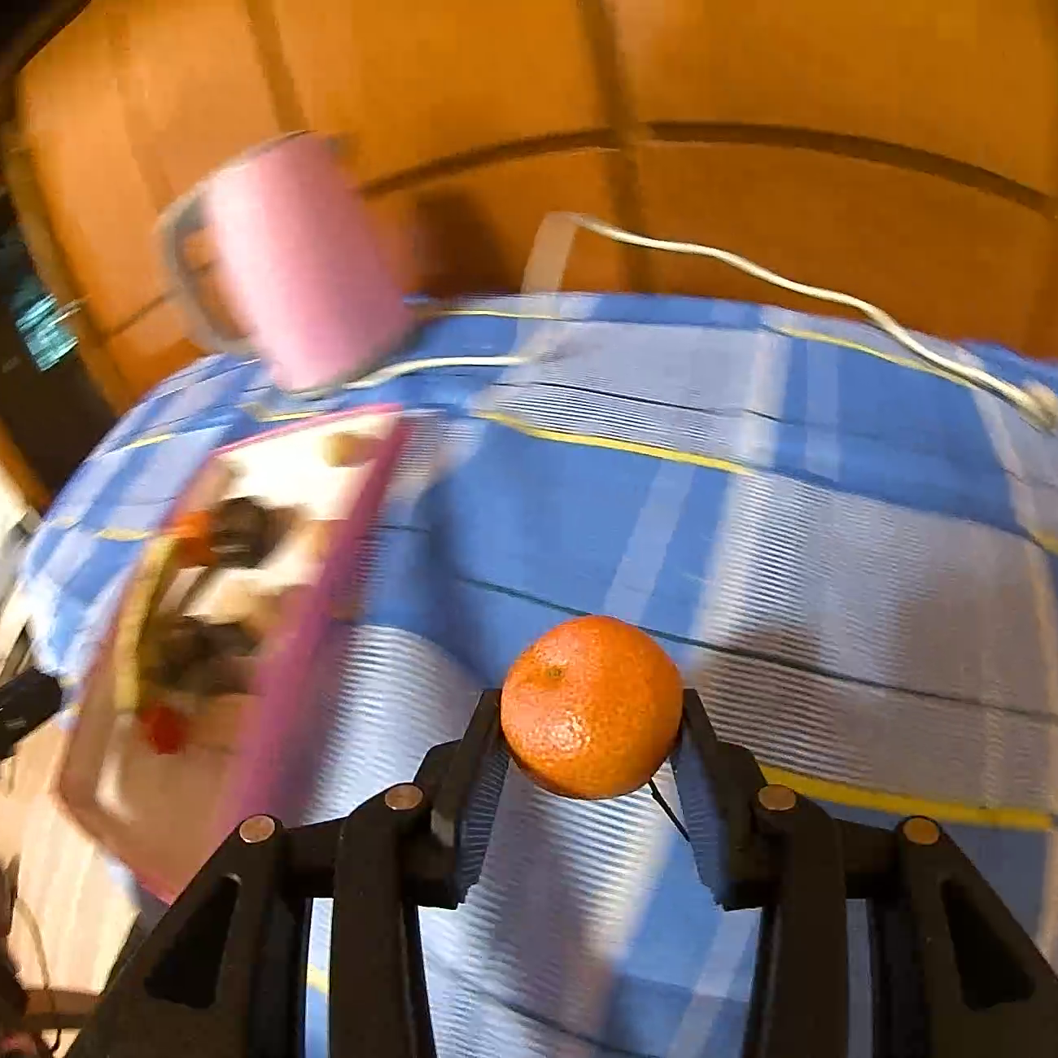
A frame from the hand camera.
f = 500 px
Moving at the same steady speed straight from the camera, which could the gripper reach last, the pink electric kettle or the orange at x=592, y=696?
(A) the orange (B) the pink electric kettle
Answer: (B)
Which direction, left or right in the image, do you nudge the orange at x=592, y=696 to move it farther from the pink electric kettle?
(A) left (B) right
Answer: (B)
Suppose someone exchanges the positions of the pink electric kettle and the orange at x=592, y=696; where would the orange at x=592, y=696 sit relative to the pink electric kettle in the photo, right or left?
(A) left (B) right
Answer: (A)
In a depth map from this camera where larger values mean farther, would the orange at x=592, y=696 have a smaller value than the pink electric kettle?
(A) no (B) yes
Answer: (B)
